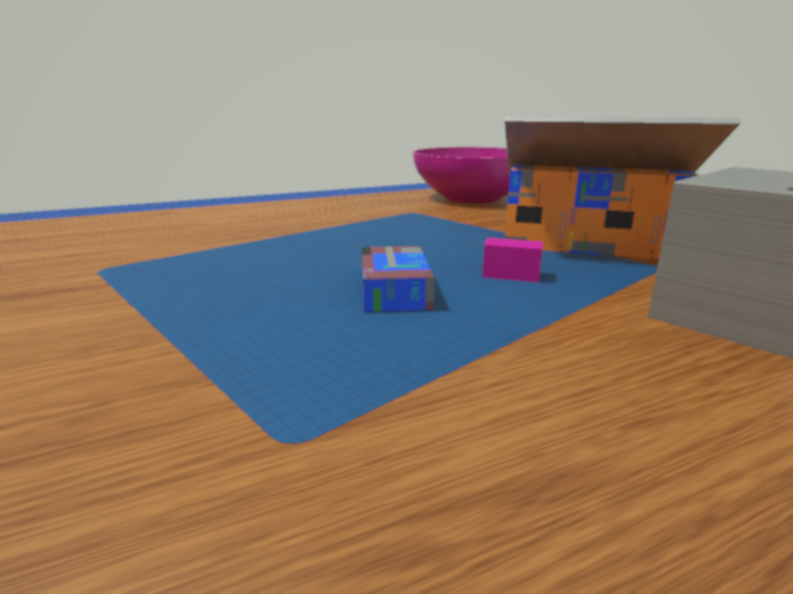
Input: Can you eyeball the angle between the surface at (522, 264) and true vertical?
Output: 0 degrees
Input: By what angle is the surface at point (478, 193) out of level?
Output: 39 degrees
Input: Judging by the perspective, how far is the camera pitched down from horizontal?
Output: 21 degrees
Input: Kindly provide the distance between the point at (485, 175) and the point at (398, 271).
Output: 30.3 cm
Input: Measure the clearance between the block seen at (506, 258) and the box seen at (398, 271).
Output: 4.2 cm
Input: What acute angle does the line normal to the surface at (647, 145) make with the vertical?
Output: 27 degrees
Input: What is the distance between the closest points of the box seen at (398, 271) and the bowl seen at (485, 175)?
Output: 23.8 cm
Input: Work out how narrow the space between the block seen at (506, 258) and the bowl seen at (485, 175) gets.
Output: 21.6 cm
